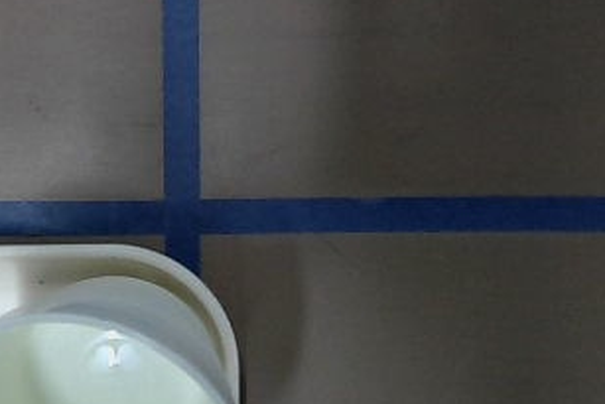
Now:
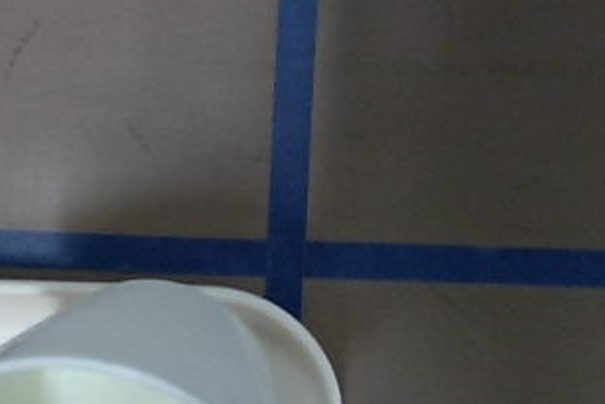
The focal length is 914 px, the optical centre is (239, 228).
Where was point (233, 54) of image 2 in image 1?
[122, 28]
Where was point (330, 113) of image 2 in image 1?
[215, 79]
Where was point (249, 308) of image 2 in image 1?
[147, 264]
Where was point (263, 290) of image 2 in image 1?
[163, 248]
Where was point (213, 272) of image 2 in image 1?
[116, 234]
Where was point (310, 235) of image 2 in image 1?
[204, 194]
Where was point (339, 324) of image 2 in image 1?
[236, 277]
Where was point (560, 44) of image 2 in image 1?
[424, 6]
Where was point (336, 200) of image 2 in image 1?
[225, 160]
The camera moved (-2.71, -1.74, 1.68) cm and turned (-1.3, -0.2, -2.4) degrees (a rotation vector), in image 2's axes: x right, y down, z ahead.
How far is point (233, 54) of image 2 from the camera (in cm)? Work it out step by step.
Match in image 1: (122, 28)
Lens distortion: small
Corrected for the turn = (122, 28) rotated by (1.3, 0.2, 2.4) degrees = (134, 2)
Shift in x = 134 − 233 = -99 px
Pixels from centre = 134 − 239 = -105 px
Depth = (focal length × move right − pixels from centre × move ahead) / shift = (914 × (-2.71) − (-105) × 1.68) / (-99) = (-2476.94 − (-176.4)) / (-99) = -2300.54 / (-99) = 23.2 cm
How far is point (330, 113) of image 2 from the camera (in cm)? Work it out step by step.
Match in image 1: (215, 79)
Lens distortion: small
Corrected for the turn = (215, 79) rotated by (1.3, 0.2, 2.4) degrees = (225, 57)
Shift in x = 225 − 330 = -105 px
Pixels from centre = 225 − 239 = -14 px
Depth = (focal length × move right − pixels from centre × move ahead) / shift = (914 × (-2.71) − (-14) × 1.68) / (-105) = (-2476.94 − (-23.52)) / (-105) = -2453.42 / (-105) = 23.4 cm
